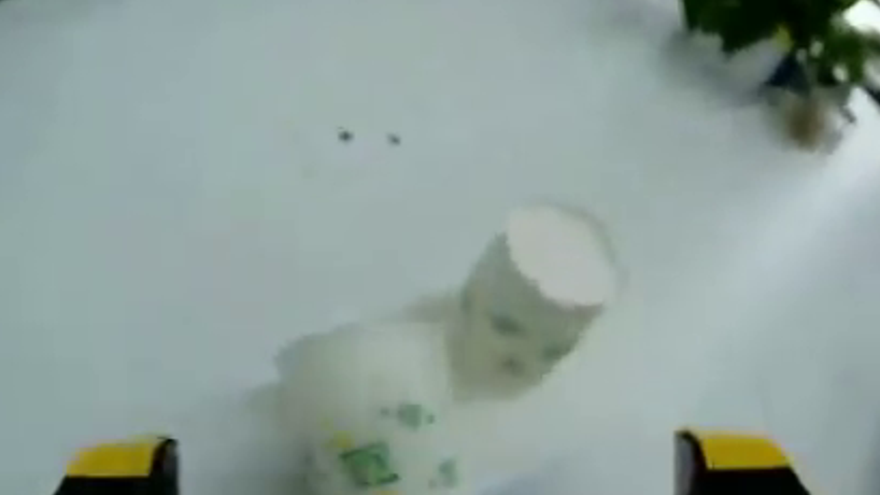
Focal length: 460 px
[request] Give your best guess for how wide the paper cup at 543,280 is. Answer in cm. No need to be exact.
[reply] 5 centimeters
